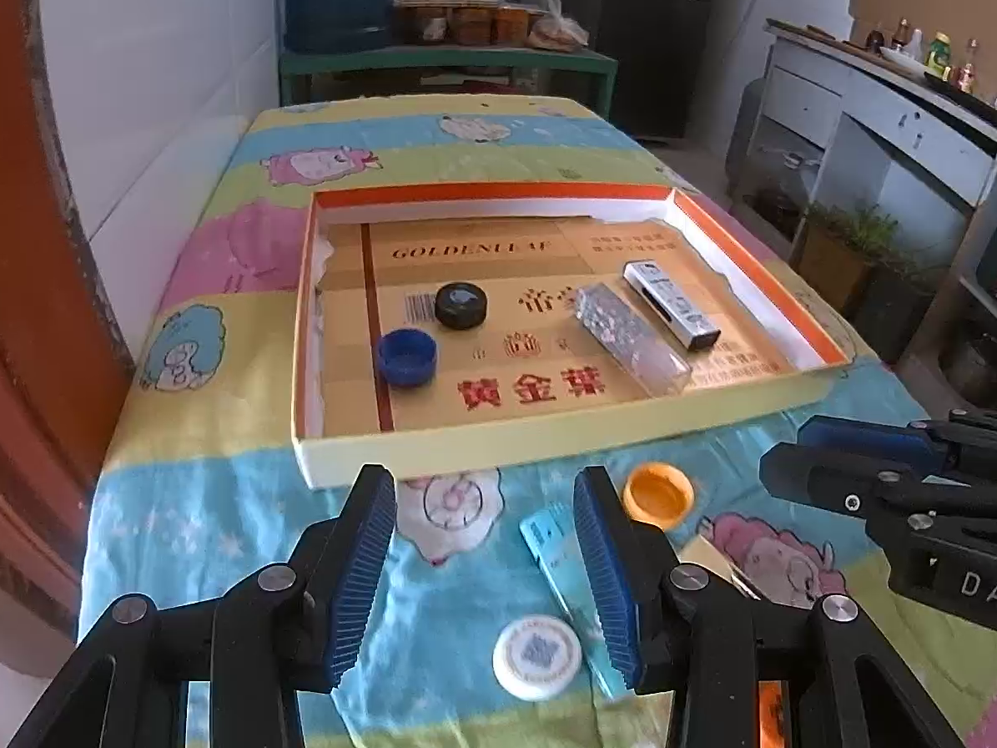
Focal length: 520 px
Question: In a camera frame with z pointing forward, is the z-offset from the blue cap at (406,355) to the white cap at (536,656) negative or positive?
[1] negative
[2] positive
Answer: [1] negative

Question: If the camera faces along -z, as in OpenGL, which would have the smaller z coordinate, the white cap at (536,656) or the blue cap at (406,355)?
[1] the white cap
[2] the blue cap
Answer: [2] the blue cap

Question: Reading the picture downward from its upper edge, which comes last, the blue cap at (406,355) or the white cap at (536,656)?
[1] the blue cap
[2] the white cap
Answer: [2] the white cap

